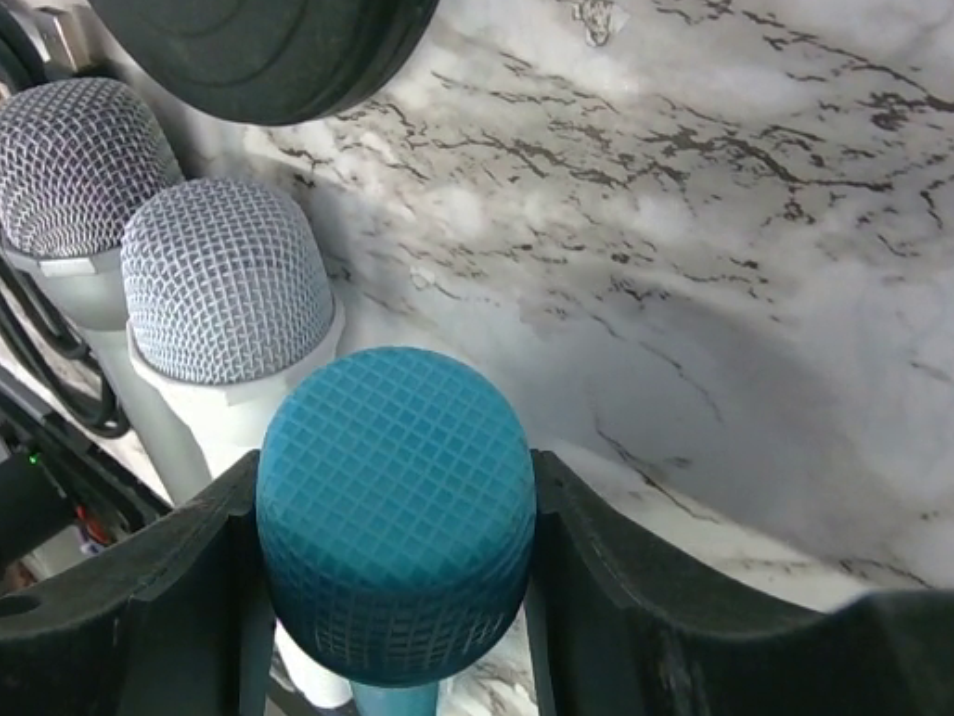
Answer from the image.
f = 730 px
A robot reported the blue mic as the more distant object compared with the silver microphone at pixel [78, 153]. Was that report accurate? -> no
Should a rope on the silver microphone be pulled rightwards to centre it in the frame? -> yes
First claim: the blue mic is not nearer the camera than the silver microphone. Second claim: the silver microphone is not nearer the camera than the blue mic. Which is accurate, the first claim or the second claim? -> the second claim
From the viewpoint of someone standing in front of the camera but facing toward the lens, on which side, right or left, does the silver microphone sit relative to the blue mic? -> right
